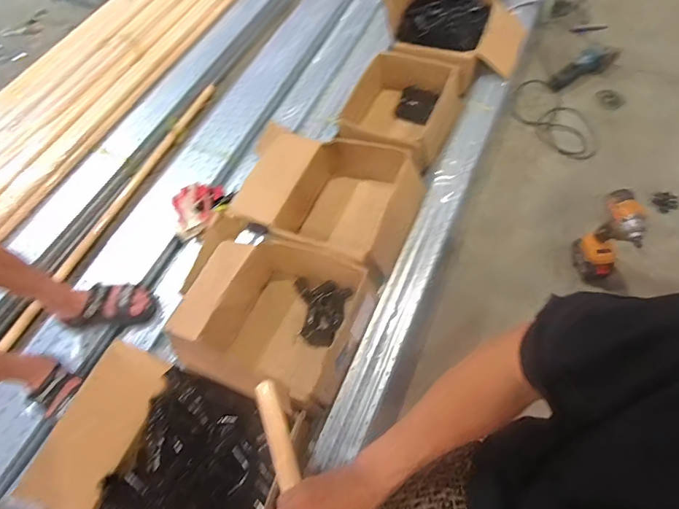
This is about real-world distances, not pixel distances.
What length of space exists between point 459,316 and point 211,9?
6.483ft

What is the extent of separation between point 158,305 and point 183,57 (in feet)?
4.891

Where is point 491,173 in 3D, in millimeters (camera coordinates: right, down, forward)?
(491, -261, 1276)

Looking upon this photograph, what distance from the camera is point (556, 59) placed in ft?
5.091

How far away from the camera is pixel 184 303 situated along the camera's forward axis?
3.337 ft

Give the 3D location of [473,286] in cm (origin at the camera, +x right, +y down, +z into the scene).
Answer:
(36.6, 8.6, 108.3)

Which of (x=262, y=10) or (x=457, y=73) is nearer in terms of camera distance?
(x=457, y=73)

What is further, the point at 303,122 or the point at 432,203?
the point at 303,122

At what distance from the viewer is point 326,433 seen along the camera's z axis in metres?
0.840

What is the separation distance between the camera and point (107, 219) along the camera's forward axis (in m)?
1.330

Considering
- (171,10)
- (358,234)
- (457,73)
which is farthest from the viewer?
(171,10)

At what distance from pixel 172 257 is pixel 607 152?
1.391 metres

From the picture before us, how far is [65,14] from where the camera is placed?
1983mm

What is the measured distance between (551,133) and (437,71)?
436 mm

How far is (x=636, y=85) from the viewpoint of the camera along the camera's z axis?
131.8 cm

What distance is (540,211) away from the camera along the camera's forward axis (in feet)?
4.072

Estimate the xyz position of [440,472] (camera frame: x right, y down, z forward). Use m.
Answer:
(0.127, 0.271, 0.499)

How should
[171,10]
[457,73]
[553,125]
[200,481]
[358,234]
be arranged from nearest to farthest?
[200,481]
[358,234]
[457,73]
[553,125]
[171,10]

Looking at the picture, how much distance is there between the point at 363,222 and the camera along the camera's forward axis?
1025 millimetres

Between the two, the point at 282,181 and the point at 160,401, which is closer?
the point at 160,401

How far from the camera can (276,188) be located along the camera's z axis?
108.0 cm

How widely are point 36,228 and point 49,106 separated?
722 mm

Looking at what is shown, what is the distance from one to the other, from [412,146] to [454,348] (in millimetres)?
544
